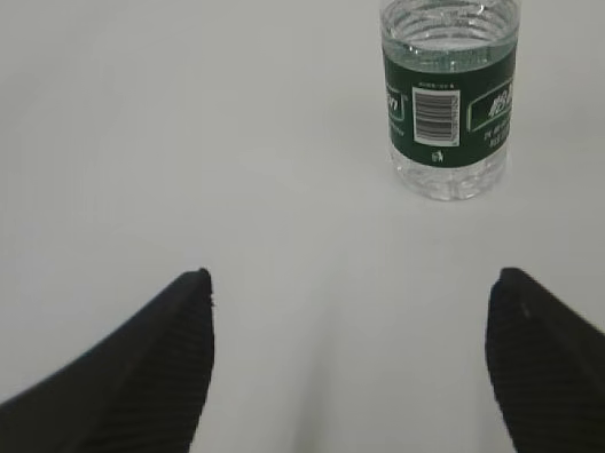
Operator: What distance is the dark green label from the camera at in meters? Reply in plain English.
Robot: Maybe 0.250 m.
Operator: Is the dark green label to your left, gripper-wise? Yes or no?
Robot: no
